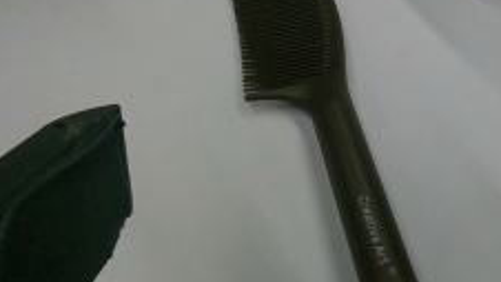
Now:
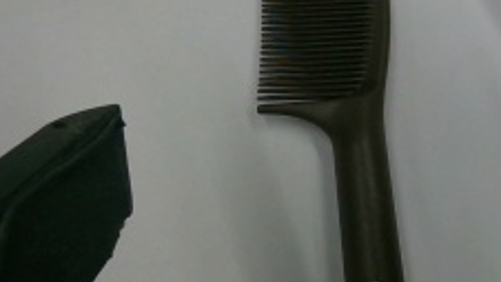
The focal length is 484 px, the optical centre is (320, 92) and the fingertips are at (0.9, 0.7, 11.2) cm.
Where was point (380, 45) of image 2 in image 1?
[336, 40]
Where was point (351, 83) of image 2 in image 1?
[317, 69]
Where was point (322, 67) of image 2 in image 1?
[292, 60]
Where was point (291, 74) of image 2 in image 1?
[268, 69]
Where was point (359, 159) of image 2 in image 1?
[333, 114]
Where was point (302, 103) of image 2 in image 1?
[280, 87]
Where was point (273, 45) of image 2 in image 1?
[250, 53]
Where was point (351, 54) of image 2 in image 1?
[314, 50]
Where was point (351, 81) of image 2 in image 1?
[317, 67]
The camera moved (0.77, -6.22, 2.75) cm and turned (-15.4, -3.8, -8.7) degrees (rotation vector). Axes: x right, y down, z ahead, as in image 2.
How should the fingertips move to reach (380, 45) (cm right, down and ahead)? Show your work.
In image 1: (336, 40)
Lens distortion: small
Without the rotation = (336, 40) rotated by (15.4, 3.8, 8.7) degrees = (389, -93)
Shift in y = -93 - 45 = -138 px
Pixels from centre = -93 - 92 = -185 px
Depth = (focal length × move down - pixels from centre × move ahead) / shift = (484 × (-6.22) - (-185) × 2.75) / (-138) = (-3010.48 - (-508.75)) / (-138) = -2501.73 / (-138) = 18.1 cm
Right of the camera = (x - centre x) × depth / focal length = (380 - 320) × 18.1 / 484 = 2.2 cm
Down from the camera = (y - centre y) × depth / focal length = (45 - 92) × 18.1 / 484 = -1.8 cm
Offset = (right, down, depth) - fingertips = (2.2, -1.8, 18.1) - (0.9, 0.7, 11.2) = (1.3, -2.5, 6.9) cm
Would closing now pinch that exact spot? no
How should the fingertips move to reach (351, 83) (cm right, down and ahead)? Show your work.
In image 1: (317, 69)
Lens distortion: small
Without the rotation = (317, 69) rotated by (15.4, 3.8, 8.7) degrees = (364, -64)
Shift in y = -64 - 83 = -147 px
Pixels from centre = -64 - 92 = -156 px
Depth = (focal length × move down - pixels from centre × move ahead) / shift = (484 × (-6.22) - (-156) × 2.75) / (-147) = (-3010.48 - (-429)) / (-147) = -2581.48 / (-147) = 17.6 cm
Right of the camera = (x - centre x) × depth / focal length = (351 - 320) × 17.6 / 484 = 1.1 cm
Down from the camera = (y - centre y) × depth / focal length = (83 - 92) × 17.6 / 484 = -0.3 cm
Offset = (right, down, depth) - fingertips = (1.1, -0.3, 17.6) - (0.9, 0.7, 11.2) = (0.2, -1.0, 6.4) cm
Would closing now pinch that exact spot? no
